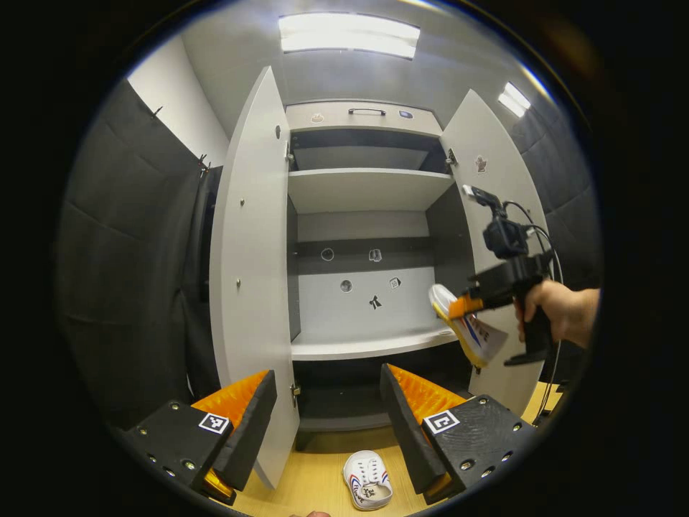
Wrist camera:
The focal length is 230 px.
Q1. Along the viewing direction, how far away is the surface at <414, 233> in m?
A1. 0.750 m

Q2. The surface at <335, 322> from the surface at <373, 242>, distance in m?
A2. 0.303 m

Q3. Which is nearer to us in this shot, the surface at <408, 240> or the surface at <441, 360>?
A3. The surface at <441, 360>

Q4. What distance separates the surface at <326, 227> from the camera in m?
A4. 0.699 m

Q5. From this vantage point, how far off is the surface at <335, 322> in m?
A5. 0.660 m

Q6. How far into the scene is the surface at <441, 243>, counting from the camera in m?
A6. 0.658 m

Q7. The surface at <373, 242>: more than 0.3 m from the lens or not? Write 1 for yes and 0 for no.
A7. 1

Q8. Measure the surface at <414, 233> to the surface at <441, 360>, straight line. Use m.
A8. 0.486 m

